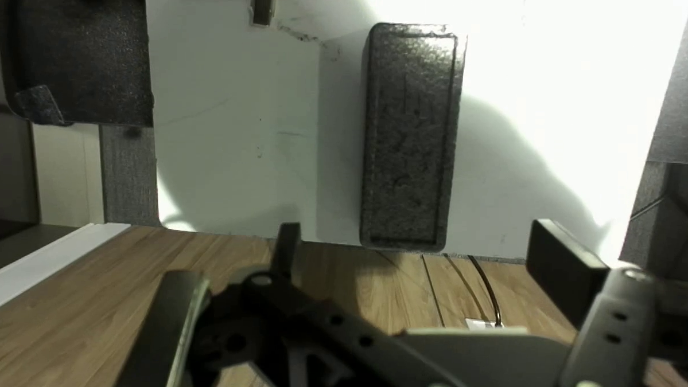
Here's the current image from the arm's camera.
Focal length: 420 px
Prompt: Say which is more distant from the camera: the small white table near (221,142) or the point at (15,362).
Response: point at (15,362)

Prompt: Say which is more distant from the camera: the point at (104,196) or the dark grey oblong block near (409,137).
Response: point at (104,196)

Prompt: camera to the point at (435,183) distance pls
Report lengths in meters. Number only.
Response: 0.237

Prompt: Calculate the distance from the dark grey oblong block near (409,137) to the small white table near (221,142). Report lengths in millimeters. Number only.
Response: 117

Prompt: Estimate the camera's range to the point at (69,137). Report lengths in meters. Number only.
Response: 1.321

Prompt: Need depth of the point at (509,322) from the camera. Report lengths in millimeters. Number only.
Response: 926

